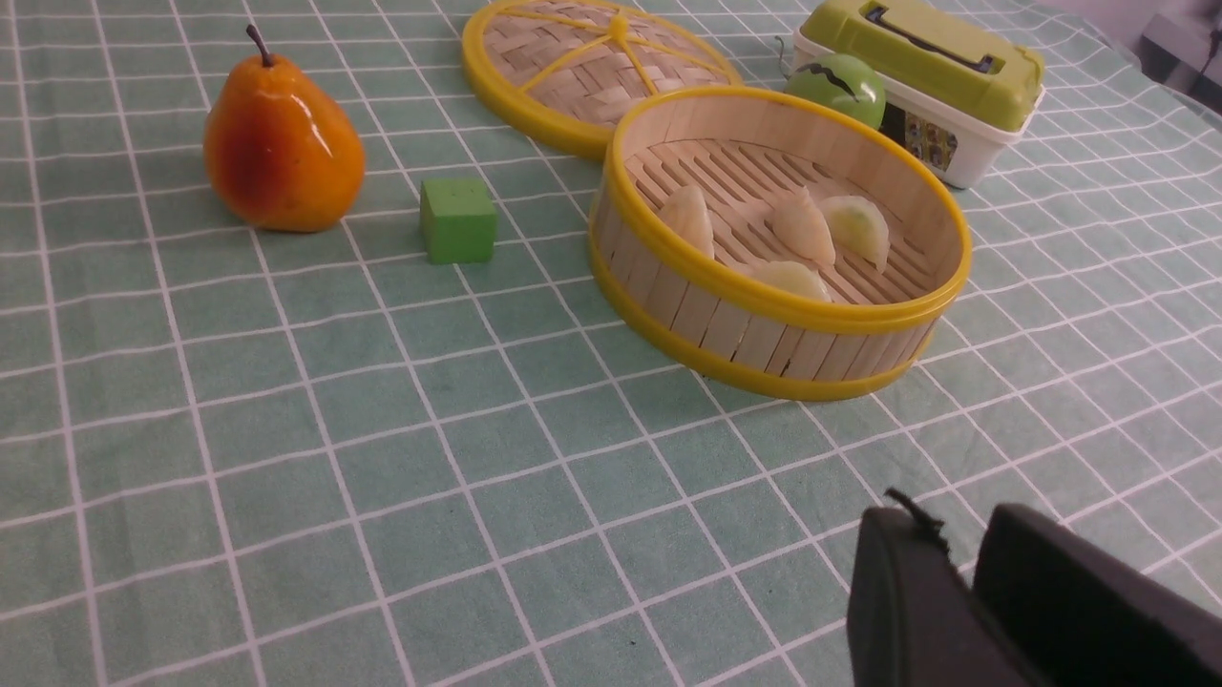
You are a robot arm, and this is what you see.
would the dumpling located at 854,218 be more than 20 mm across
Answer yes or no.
Yes
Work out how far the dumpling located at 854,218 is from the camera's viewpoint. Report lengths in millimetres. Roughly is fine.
~542 mm
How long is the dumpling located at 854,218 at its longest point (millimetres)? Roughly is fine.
~51 mm
